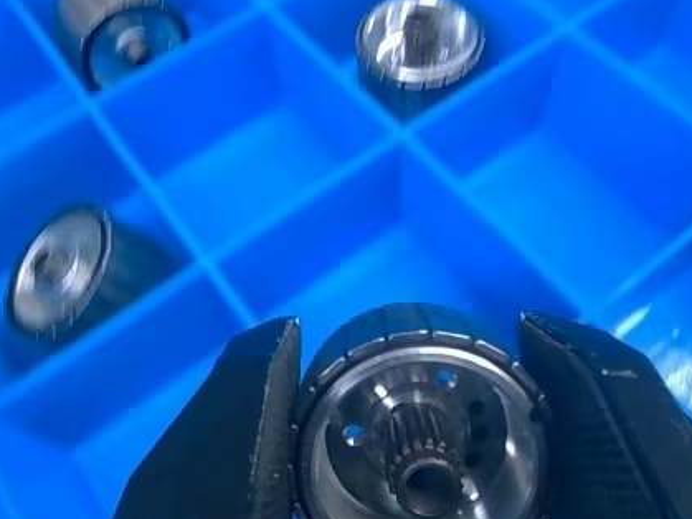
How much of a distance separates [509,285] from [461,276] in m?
0.020

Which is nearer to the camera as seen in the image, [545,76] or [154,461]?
[154,461]

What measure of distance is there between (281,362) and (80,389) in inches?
2.81

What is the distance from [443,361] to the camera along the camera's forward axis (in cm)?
8.0

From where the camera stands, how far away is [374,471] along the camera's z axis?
81mm

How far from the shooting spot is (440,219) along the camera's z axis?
14.8 cm

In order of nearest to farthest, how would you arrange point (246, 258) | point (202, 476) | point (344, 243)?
point (202, 476)
point (246, 258)
point (344, 243)

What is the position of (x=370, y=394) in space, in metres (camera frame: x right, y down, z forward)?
(0.003, 0.017, 0.082)

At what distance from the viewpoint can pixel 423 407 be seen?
0.079 meters

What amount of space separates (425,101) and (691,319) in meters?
0.084

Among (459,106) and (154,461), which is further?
(459,106)

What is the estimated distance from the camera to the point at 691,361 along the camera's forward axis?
14.8 cm

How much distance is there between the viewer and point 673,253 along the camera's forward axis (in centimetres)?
12.7

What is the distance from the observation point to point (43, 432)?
5.27 inches

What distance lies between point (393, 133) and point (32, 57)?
11.8 centimetres

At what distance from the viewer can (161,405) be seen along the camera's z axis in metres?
0.151

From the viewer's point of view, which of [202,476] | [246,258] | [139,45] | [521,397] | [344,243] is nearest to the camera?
[202,476]

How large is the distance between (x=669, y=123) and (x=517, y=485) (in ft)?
0.328

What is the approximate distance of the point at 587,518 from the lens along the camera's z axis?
0.070m

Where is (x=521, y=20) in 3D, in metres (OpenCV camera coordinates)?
(0.044, -0.060, 0.164)

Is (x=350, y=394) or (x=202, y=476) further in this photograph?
(x=350, y=394)

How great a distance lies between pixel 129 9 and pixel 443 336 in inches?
5.47

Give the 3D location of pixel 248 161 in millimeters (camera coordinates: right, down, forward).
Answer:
(-28, -28, 184)
